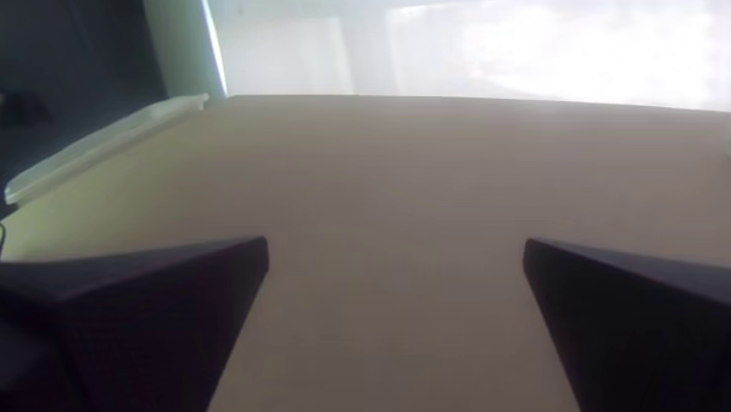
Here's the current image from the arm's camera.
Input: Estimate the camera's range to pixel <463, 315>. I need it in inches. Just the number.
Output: 10
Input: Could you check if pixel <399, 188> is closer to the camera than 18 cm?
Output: No
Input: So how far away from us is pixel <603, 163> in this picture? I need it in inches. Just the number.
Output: 14
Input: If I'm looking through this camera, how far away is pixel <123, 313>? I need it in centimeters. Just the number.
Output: 6
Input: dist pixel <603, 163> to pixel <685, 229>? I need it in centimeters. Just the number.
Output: 13
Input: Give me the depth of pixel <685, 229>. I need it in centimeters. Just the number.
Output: 25
